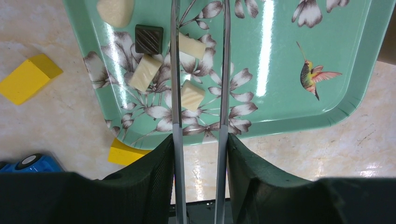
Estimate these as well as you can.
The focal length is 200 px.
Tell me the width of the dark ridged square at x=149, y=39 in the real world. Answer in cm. 2.5 cm
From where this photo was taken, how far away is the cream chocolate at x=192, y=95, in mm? 221 mm
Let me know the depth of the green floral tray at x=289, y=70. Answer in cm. 23.4 cm
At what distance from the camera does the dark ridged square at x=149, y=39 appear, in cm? 19.0 cm
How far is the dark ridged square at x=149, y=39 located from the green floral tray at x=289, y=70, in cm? 16.0 cm
